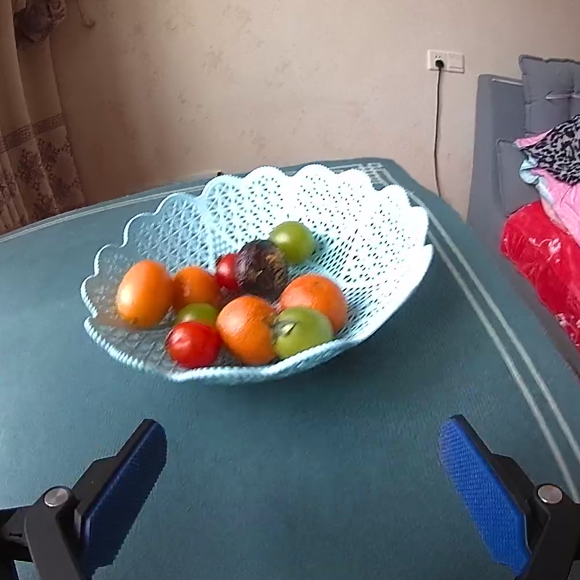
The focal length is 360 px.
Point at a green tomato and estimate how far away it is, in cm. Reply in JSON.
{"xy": [302, 331], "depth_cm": 16.1}
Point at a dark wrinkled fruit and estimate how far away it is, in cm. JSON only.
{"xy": [261, 268], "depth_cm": 21.8}
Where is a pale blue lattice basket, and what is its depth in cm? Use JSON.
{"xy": [363, 217], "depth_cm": 25.5}
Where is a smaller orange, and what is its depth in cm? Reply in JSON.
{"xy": [195, 285], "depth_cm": 21.5}
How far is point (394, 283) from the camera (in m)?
0.200
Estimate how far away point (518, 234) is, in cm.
119.2
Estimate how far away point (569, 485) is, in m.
0.126
